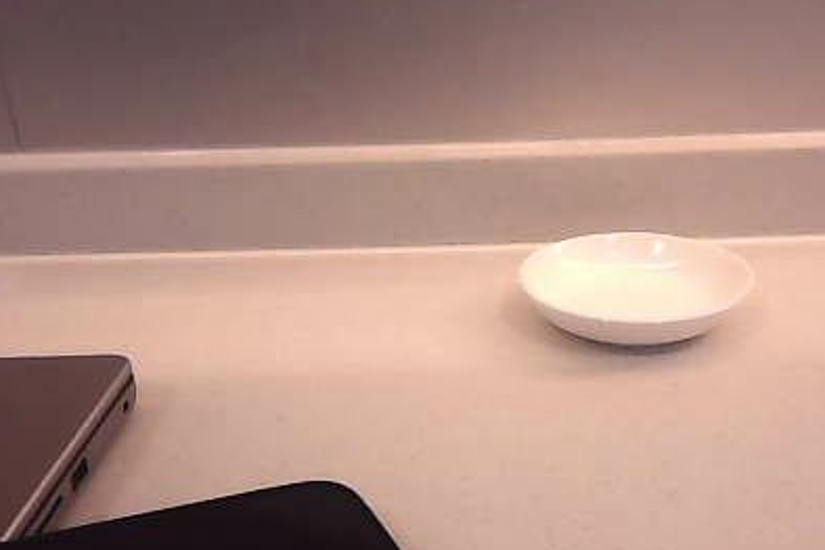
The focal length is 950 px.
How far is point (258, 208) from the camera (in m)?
0.505
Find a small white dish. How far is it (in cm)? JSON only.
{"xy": [612, 287], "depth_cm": 44.1}
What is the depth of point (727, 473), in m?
0.319
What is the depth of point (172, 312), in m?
0.451
